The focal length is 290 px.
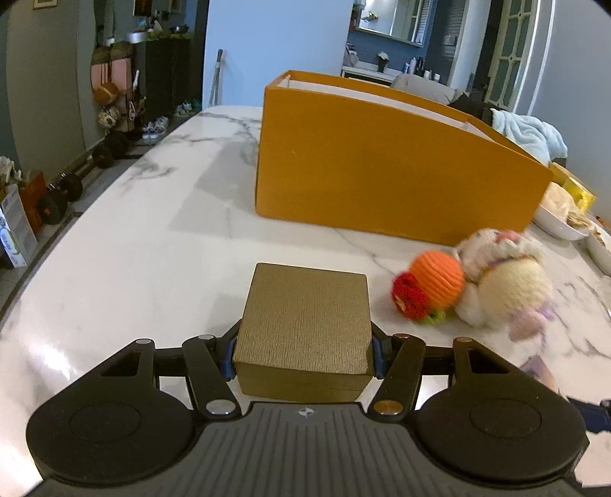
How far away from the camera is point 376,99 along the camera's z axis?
0.342 metres

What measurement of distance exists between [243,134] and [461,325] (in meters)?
0.383

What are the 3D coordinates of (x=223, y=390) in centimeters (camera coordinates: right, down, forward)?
(-2.2, 3.5, 6.6)

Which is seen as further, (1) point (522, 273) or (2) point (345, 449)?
(1) point (522, 273)

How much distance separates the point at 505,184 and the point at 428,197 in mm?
80

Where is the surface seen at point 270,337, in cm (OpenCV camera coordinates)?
(-1.5, 3.2, 10.8)

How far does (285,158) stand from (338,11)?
1656 millimetres

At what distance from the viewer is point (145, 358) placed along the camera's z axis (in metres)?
0.076

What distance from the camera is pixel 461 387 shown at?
0.061 meters

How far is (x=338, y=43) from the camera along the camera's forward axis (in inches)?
51.89

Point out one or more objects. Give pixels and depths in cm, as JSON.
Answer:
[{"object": "gold textured box", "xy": [306, 325], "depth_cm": 11.4}, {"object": "marble table", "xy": [134, 244], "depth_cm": 20.1}, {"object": "open orange storage box", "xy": [382, 168], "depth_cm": 21.1}]

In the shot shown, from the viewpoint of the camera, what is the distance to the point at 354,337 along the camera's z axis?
11.2cm

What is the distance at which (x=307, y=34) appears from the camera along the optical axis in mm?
1291

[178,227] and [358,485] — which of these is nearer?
[358,485]

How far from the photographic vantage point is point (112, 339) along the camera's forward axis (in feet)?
0.454

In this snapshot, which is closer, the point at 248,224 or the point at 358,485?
the point at 358,485

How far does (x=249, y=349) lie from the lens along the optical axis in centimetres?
10.3

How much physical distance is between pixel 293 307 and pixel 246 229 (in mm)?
129
